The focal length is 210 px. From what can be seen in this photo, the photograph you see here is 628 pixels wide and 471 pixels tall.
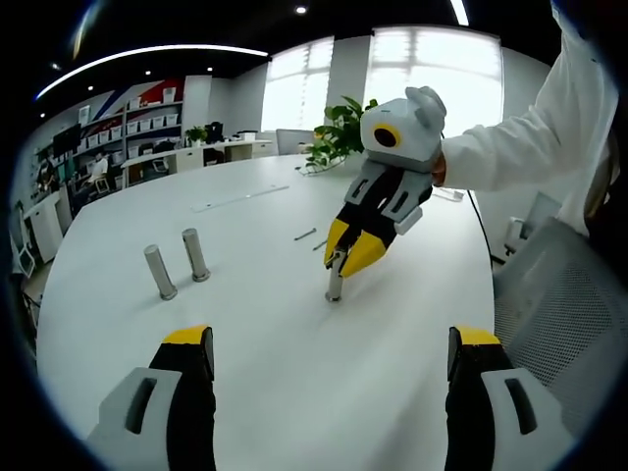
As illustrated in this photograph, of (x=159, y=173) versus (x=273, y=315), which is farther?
(x=159, y=173)

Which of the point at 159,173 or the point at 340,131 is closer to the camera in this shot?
the point at 340,131

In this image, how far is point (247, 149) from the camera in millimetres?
2971

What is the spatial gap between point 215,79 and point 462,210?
6025mm

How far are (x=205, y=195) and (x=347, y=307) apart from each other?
0.499 meters

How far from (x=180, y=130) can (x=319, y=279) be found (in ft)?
17.859

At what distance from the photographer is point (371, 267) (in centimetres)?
29.4

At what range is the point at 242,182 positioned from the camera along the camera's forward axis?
0.632 meters

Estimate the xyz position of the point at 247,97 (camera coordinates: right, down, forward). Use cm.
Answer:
(-185.5, -330.9, 376.1)

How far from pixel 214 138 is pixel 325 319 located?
12.501 ft

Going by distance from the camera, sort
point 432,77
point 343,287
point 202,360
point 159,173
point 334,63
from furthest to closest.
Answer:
point 159,173 → point 334,63 → point 432,77 → point 343,287 → point 202,360

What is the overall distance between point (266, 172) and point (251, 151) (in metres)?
2.580

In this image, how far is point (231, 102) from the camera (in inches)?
164.56

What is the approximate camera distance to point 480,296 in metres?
0.244

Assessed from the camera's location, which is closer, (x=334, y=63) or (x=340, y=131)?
(x=340, y=131)

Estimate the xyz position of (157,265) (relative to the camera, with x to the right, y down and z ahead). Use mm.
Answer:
(-184, 28, 168)

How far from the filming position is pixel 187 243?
0.656ft

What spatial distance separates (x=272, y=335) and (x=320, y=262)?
5.30 inches

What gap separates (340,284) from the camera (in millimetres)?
210

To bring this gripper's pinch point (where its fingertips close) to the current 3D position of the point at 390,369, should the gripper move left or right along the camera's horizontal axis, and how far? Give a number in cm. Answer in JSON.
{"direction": "right", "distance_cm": 5.3}

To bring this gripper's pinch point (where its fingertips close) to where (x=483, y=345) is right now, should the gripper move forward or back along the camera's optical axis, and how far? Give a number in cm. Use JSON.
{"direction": "back", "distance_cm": 4.7}

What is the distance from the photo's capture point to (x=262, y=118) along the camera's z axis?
145.16 inches

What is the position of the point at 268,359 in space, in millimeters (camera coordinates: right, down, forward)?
(-51, 105, 155)

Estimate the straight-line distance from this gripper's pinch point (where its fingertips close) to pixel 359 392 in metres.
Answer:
0.073

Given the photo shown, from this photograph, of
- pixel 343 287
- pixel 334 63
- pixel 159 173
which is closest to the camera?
pixel 343 287

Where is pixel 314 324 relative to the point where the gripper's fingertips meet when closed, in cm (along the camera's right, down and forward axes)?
(-1.6, 2.7, 8.1)

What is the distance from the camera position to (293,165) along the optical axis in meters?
0.976
